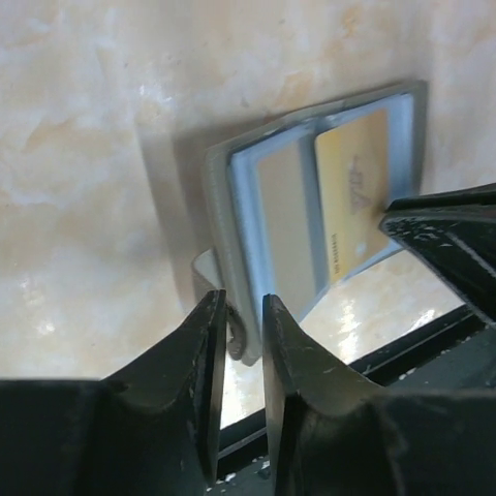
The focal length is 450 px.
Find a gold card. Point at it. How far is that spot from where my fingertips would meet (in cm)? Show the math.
Where the fingertips would meet: pixel (240, 306), depth ≈ 14.9 cm
Gold card: pixel (353, 145), depth ≈ 22.9 cm
Ahead = object depth - fingertip depth = 22.9 - 14.9 = 8.0 cm
Right of the fingertips ≈ 5.8 cm
Down from the fingertips ≈ -7.2 cm
Straight-line distance = √(ahead² + right² + down²) = √(8.0² + 5.8² + (-7.2)²) = 12.2 cm
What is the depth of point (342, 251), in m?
0.248
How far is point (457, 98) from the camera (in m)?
0.277
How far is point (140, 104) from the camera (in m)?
0.184
